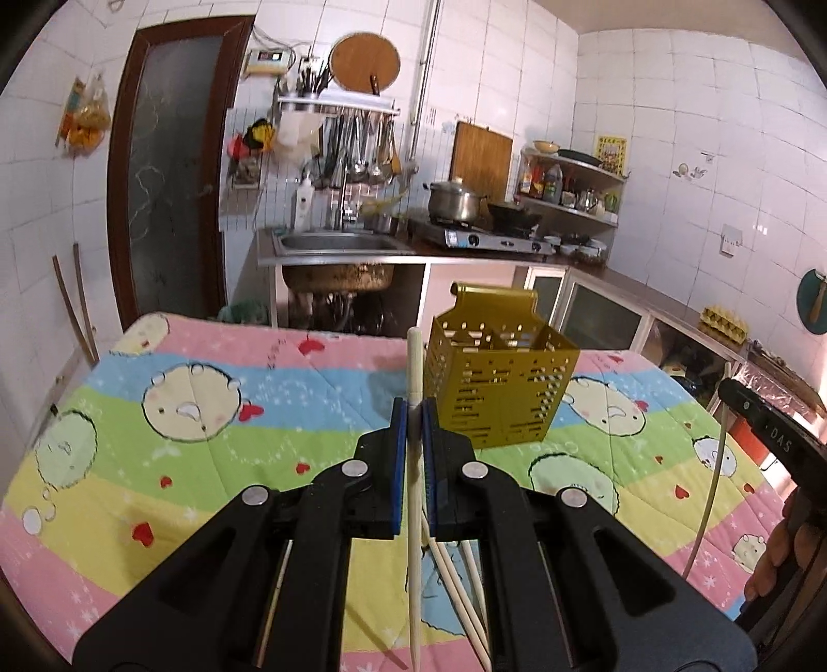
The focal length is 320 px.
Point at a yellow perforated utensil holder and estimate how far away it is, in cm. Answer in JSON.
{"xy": [498, 369], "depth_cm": 29.6}
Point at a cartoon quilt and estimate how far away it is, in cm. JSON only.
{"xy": [194, 411], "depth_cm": 30.2}
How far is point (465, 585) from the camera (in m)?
0.190
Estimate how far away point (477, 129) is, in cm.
160.2
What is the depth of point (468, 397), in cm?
30.3
